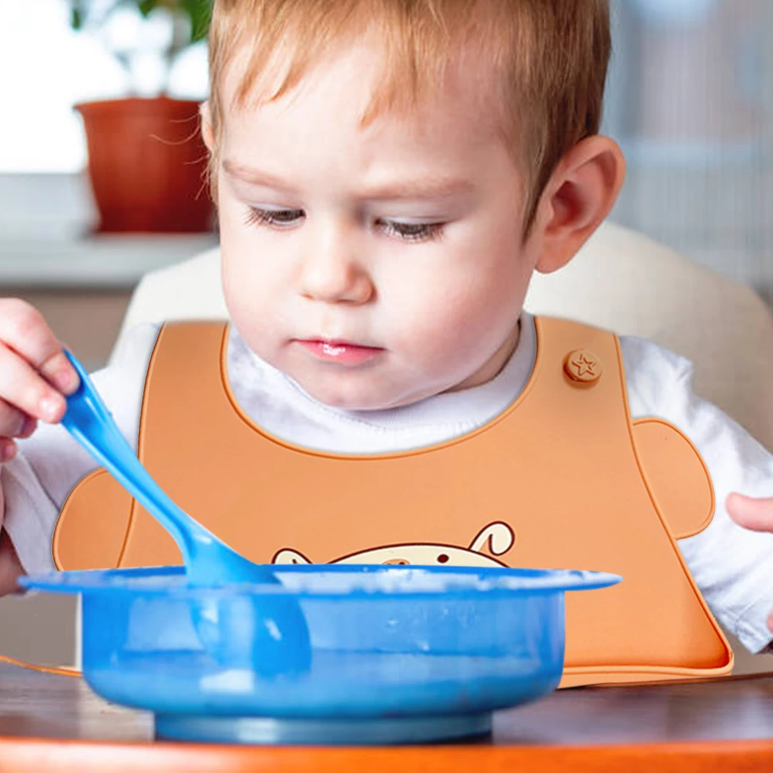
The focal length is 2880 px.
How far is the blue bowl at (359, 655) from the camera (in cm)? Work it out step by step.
Endpoints: (38, 576), (604, 587)
Real size ≈ 16.9 cm
Size in the image = √((604 - 38)² + (587 - 576)²) = 566 px
Distance = focal length · real size / size in the image = 2880 · 16.9 / 566 = 86.0 cm
